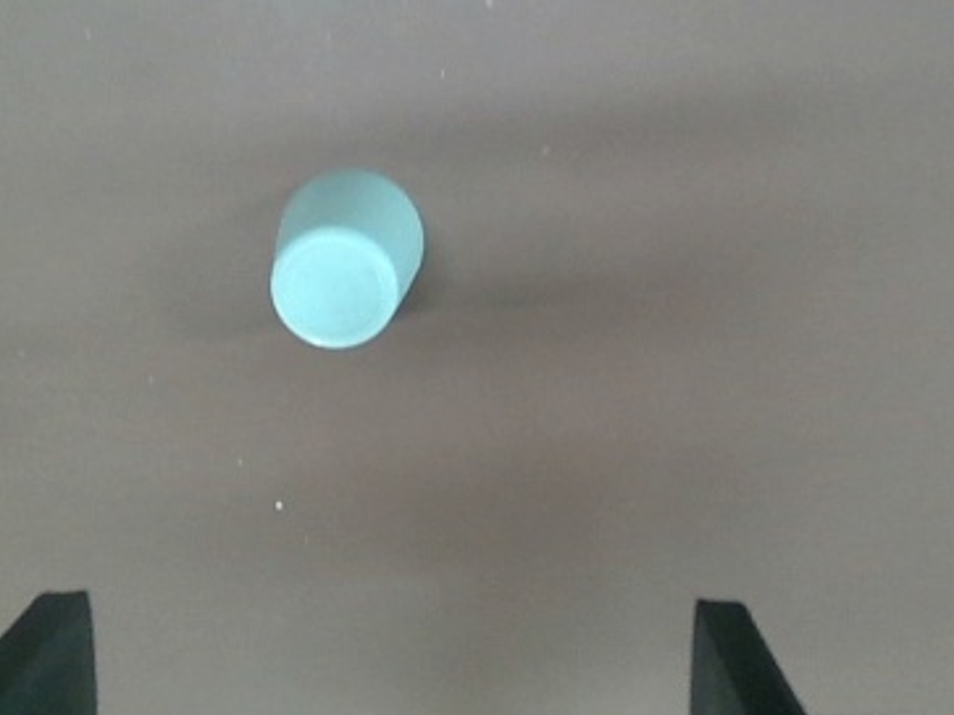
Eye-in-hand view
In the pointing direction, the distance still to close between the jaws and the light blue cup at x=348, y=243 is 29 cm.
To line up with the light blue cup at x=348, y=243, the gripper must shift left.
